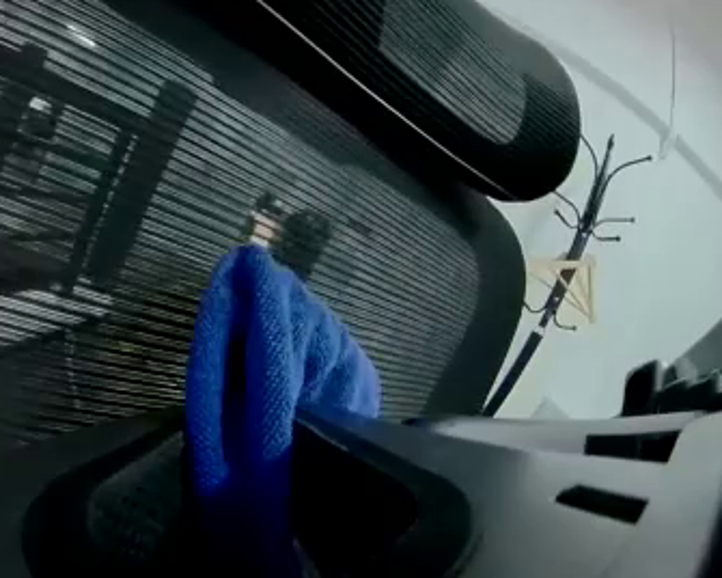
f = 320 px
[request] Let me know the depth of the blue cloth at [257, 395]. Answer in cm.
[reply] 8 centimetres
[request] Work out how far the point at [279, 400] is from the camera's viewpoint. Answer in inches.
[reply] 3 inches
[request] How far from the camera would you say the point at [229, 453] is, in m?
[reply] 0.08 metres
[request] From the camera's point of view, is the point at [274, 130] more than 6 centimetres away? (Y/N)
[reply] Y
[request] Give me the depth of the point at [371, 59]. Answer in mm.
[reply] 146 millimetres
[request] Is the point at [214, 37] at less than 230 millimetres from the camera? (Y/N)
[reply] Y
